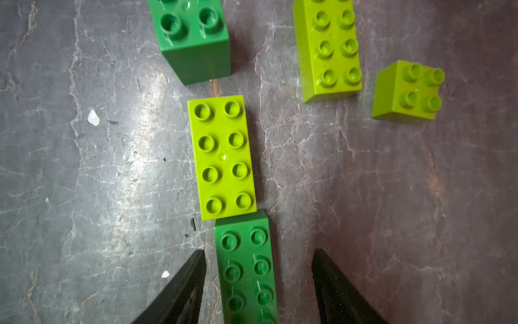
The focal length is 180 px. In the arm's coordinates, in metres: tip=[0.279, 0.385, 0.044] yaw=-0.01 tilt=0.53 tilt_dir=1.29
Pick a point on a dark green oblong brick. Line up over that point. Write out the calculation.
Dark green oblong brick: at (246, 269)
Going straight down, the gripper lands at: (254, 251)
Gap right in the picture ~ -0.004 m
Gap up in the picture ~ -0.010 m
Picture right, in the arm's axes = (cos(yaw), sin(yaw)) = (cos(-0.01), sin(-0.01)) = (1.000, -0.010)
Picture up, in the arm's axes = (-sin(yaw), cos(yaw)) = (0.010, 1.000)
Move = gap right * picture right + gap up * picture up = -0.004 * (1.000, -0.010) + (-0.010) * (0.010, 1.000) = (-0.004, -0.010) m
Target = tip + move = (0.279, 0.385) + (-0.004, -0.010) = (0.275, 0.375) m
Distance to move = sqrt((-0.004)**2 + (-0.010)**2) = 0.011 m
Lined up already (within 0.02 m)? 0.011 < 0.02, so yes
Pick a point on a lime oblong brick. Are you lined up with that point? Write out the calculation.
Lime oblong brick: at (223, 156)
Going straight down, the gripper lands at: (254, 251)
Gap right in the picture ~ -0.020 m
Gap up in the picture ~ 0.052 m
Picture right, in the arm's axes = (cos(yaw), sin(yaw)) = (cos(-0.01), sin(-0.01)) = (1.000, -0.010)
Picture up, in the arm's axes = (-sin(yaw), cos(yaw)) = (0.010, 1.000)
Move = gap right * picture right + gap up * picture up = -0.020 * (1.000, -0.010) + 0.052 * (0.010, 1.000) = (-0.019, 0.052) m
Target = tip + move = (0.279, 0.385) + (-0.019, 0.052) = (0.260, 0.437) m
Distance to move = sqrt((-0.019)**2 + 0.052**2) = 0.055 m
Lined up (within 0.02 m)? 0.055 >= 0.02, so no
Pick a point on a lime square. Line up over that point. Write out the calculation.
Lime square: at (409, 92)
Going straight down, the gripper lands at: (254, 251)
Gap right in the picture ~ 0.094 m
Gap up in the picture ~ 0.091 m
Picture right, in the arm's axes = (cos(yaw), sin(yaw)) = (cos(-0.01), sin(-0.01)) = (1.000, -0.010)
Picture up, in the arm's axes = (-sin(yaw), cos(yaw)) = (0.010, 1.000)
Move = gap right * picture right + gap up * picture up = 0.094 * (1.000, -0.010) + 0.091 * (0.010, 1.000) = (0.095, 0.090) m
Target = tip + move = (0.279, 0.385) + (0.095, 0.090) = (0.374, 0.475) m
Distance to move = sqrt(0.095**2 + 0.090**2) = 0.131 m
Lined up already (within 0.02 m)? 0.131 >= 0.02, so no
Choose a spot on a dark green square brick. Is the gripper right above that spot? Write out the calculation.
Dark green square brick: at (193, 33)
Going straight down, the gripper lands at: (254, 251)
Gap right in the picture ~ -0.033 m
Gap up in the picture ~ 0.103 m
Picture right, in the arm's axes = (cos(yaw), sin(yaw)) = (cos(-0.01), sin(-0.01)) = (1.000, -0.010)
Picture up, in the arm's axes = (-sin(yaw), cos(yaw)) = (0.010, 1.000)
Move = gap right * picture right + gap up * picture up = -0.033 * (1.000, -0.010) + 0.103 * (0.010, 1.000) = (-0.032, 0.103) m
Target = tip + move = (0.279, 0.385) + (-0.032, 0.103) = (0.247, 0.488) m
Distance to move = sqrt((-0.032)**2 + 0.103**2) = 0.108 m
Lined up (within 0.02 m)? 0.108 >= 0.02, so no
